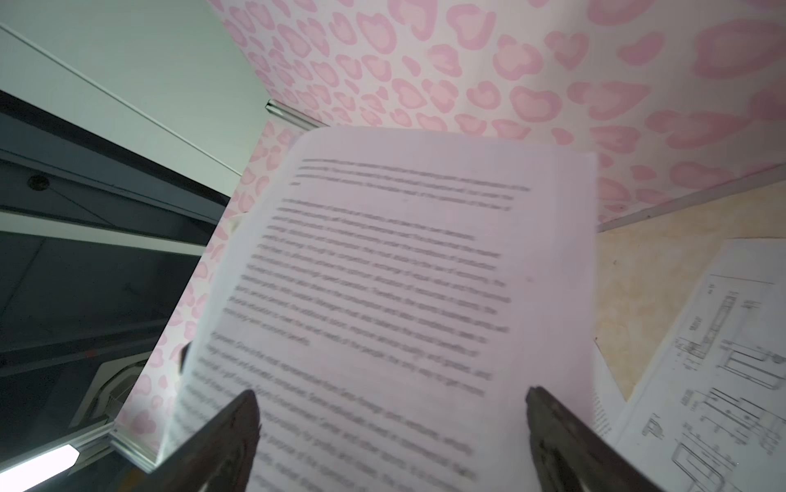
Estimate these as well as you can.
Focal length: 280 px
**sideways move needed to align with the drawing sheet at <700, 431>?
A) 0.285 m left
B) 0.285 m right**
B

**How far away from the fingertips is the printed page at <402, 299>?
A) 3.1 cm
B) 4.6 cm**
B

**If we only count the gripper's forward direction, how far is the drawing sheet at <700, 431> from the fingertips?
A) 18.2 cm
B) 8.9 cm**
B

